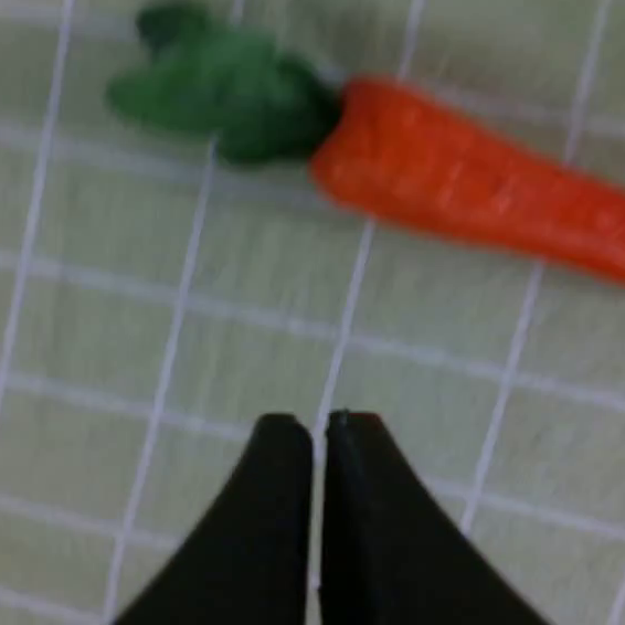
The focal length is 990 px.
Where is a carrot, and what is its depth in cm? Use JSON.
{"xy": [409, 165], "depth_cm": 24.5}
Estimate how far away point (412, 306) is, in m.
0.28
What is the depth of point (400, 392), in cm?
28.3
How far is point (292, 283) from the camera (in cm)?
28.1
